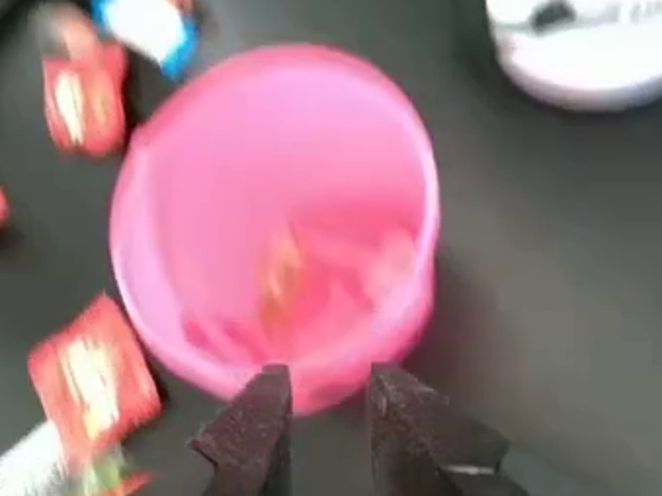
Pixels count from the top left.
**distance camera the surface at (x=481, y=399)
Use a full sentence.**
From where the picture was taken, the surface at (x=481, y=399) is about 32.5 centimeters away.

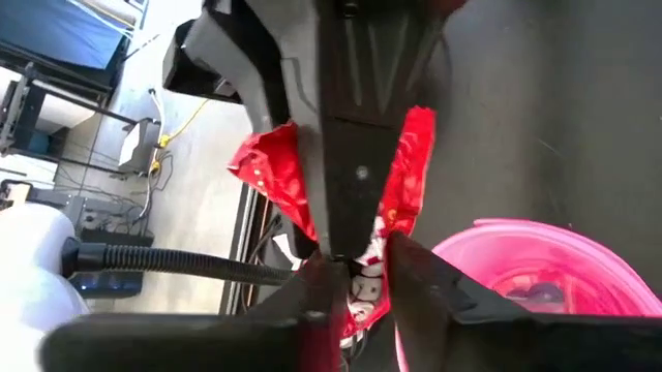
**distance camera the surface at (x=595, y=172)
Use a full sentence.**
From where the picture was taken, the surface at (x=595, y=172) is about 27.6 centimeters away.

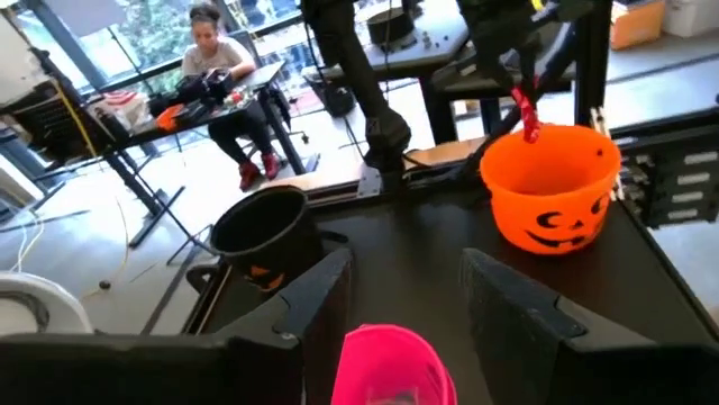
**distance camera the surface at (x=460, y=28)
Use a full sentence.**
From where the picture was taken, the surface at (x=460, y=28) is about 101.5 centimeters away.

